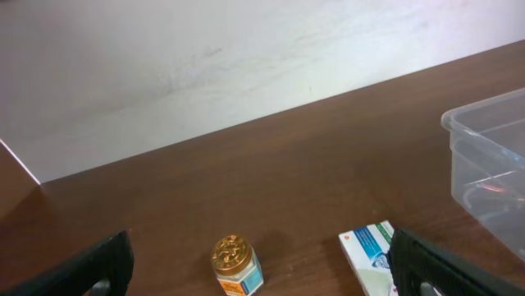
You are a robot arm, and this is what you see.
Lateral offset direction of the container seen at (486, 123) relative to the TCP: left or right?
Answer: Relative to the end effector, the container seen at (486, 123) falls on the right.
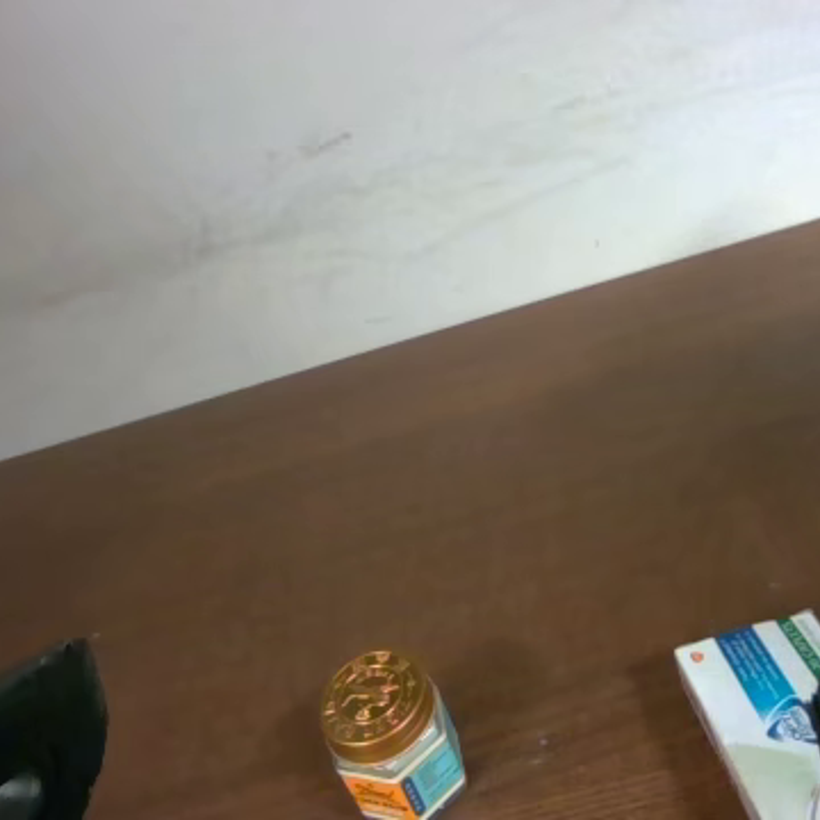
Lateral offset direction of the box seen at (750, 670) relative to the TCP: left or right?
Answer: Relative to the end effector, the box seen at (750, 670) falls on the right.
